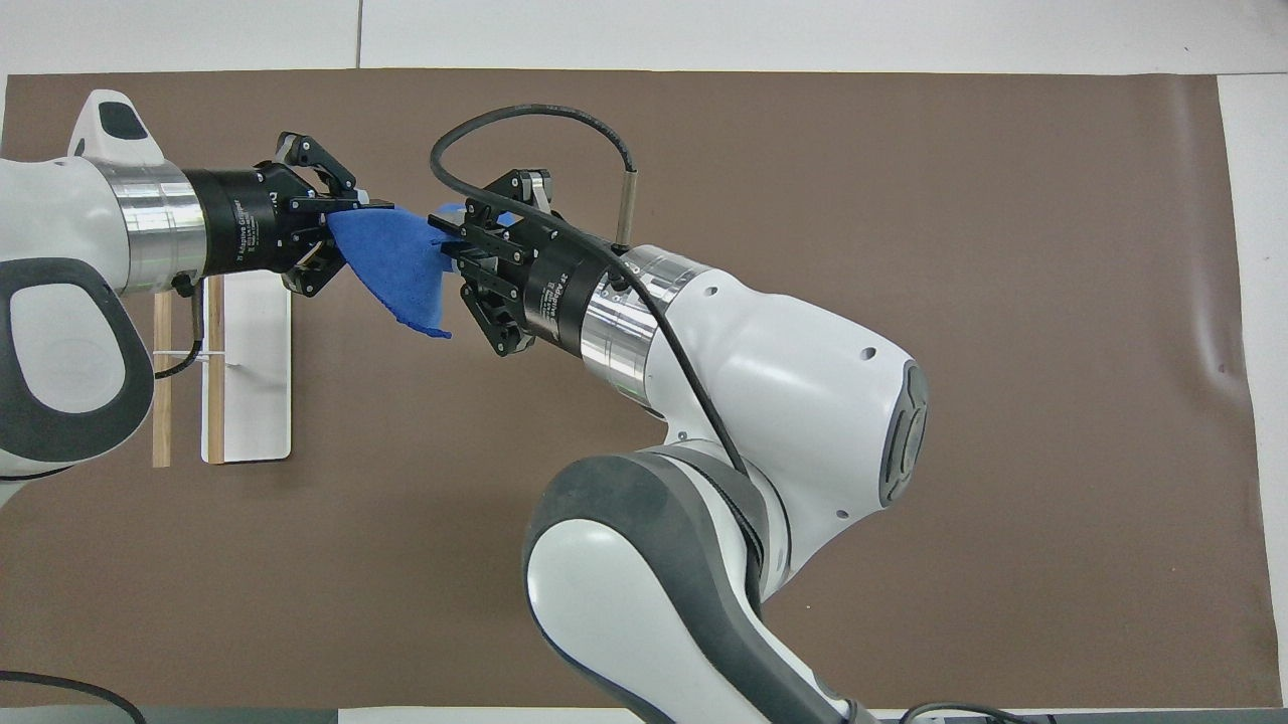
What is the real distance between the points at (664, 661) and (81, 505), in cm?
90.5
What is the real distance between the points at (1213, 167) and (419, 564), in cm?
111.6
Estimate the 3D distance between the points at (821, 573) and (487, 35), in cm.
81.2
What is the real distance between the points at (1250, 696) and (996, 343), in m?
0.503
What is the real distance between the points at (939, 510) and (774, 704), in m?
0.661
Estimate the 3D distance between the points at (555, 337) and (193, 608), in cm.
69.9
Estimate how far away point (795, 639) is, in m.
0.818
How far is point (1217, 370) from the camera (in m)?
0.848
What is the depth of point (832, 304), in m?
0.866
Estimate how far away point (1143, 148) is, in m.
0.886
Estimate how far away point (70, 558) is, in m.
0.835
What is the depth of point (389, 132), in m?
0.886
